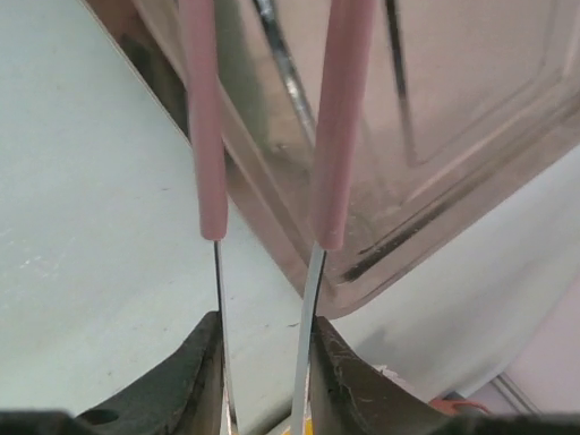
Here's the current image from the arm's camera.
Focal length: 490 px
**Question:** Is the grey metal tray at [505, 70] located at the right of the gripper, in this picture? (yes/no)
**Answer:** yes

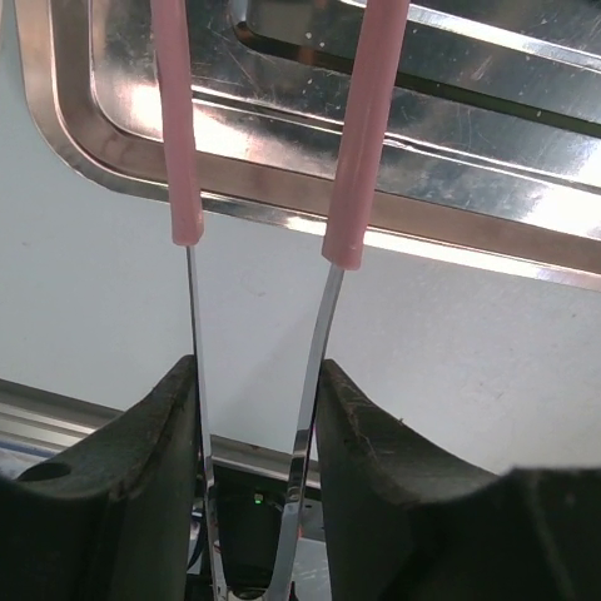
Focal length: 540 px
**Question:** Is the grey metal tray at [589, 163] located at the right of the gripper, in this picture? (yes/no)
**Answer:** yes

